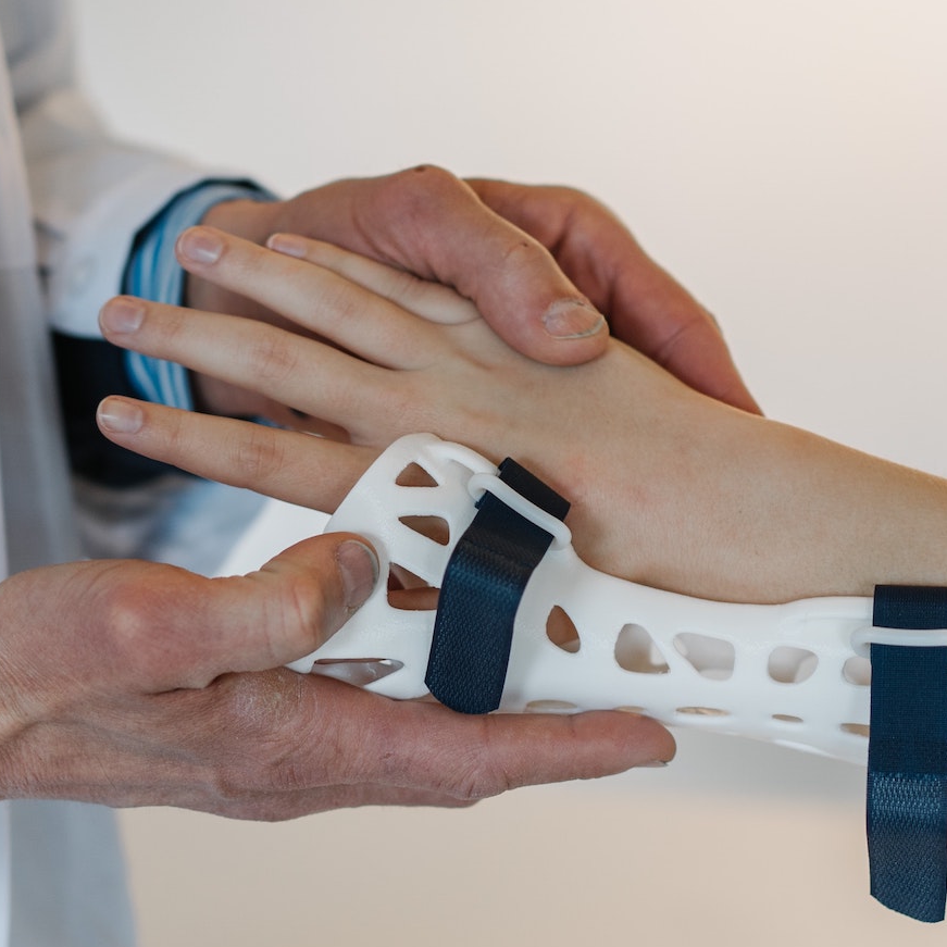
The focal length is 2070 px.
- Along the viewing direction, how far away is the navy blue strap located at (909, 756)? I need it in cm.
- The navy blue strap located at (909, 756) appears at a camera distance of 55.5 centimetres.
